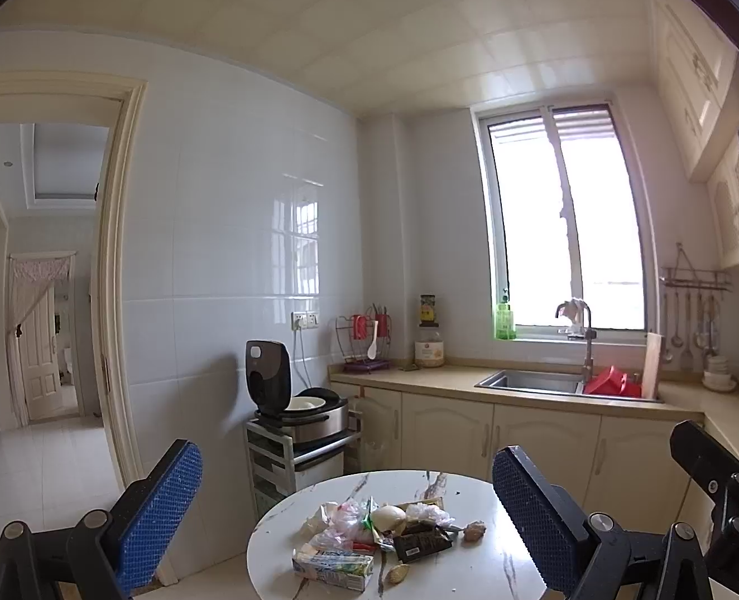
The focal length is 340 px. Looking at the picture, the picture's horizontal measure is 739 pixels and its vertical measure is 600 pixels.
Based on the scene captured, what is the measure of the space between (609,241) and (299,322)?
62.48 inches

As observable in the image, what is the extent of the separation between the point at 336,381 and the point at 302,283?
49.5 cm

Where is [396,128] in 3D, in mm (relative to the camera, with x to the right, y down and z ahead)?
(176, -1042, 1986)

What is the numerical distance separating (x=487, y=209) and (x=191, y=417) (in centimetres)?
171.4

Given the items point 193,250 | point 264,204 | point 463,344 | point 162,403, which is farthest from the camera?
point 463,344

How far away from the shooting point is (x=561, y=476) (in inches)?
41.09

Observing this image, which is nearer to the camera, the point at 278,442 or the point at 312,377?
the point at 278,442

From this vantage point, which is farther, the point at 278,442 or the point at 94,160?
the point at 94,160

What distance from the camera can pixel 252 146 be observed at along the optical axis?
4.860 ft

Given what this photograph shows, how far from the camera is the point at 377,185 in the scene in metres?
2.011

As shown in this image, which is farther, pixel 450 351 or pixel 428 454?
pixel 450 351

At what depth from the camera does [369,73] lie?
5.241 ft

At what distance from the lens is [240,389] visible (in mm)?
1329

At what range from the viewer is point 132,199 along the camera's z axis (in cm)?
106.2

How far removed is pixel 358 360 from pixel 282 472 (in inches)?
27.58

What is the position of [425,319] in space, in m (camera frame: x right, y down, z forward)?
(0.298, 0.102, 1.890)

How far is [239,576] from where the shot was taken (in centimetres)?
107.9

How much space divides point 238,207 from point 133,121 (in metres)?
0.609

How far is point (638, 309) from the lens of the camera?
4.568 ft

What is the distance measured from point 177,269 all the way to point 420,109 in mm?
1655

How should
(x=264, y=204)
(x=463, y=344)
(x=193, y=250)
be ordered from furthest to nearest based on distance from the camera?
(x=463, y=344), (x=264, y=204), (x=193, y=250)

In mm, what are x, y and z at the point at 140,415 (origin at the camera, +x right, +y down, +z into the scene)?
(-783, 377, 999)

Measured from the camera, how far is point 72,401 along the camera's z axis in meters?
1.993
